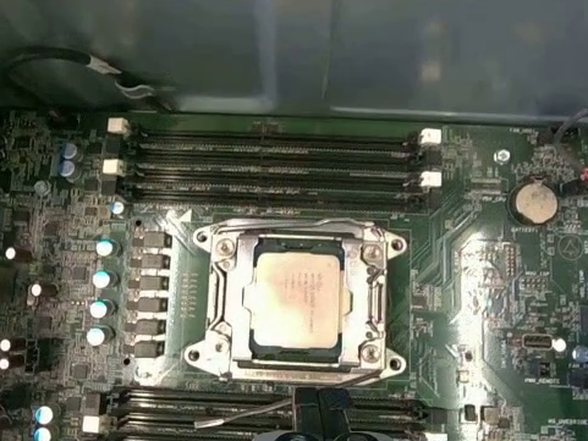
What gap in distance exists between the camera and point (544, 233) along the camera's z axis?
0.787ft

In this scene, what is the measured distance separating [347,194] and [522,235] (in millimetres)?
89

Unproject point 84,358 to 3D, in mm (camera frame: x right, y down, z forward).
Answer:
(-100, 66, 230)

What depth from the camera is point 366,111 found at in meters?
0.243

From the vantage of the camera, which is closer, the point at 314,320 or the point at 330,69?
the point at 330,69

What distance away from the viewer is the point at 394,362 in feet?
0.756

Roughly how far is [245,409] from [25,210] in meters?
0.147

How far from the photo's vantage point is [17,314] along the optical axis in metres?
0.232

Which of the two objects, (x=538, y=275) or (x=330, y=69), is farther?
(x=538, y=275)

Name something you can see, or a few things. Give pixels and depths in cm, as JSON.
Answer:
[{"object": "cpu", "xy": [296, 295], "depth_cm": 22.7}]

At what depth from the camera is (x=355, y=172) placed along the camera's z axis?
244 mm

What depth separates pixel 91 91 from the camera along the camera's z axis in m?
0.230

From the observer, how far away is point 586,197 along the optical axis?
24.3 centimetres

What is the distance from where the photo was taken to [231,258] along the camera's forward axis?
0.233 meters

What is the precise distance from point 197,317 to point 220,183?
0.217ft

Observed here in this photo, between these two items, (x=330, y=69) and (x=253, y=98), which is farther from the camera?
(x=253, y=98)

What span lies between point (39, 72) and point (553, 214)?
24.6 cm

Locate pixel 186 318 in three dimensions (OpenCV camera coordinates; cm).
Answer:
(-5.2, 4.7, 23.2)
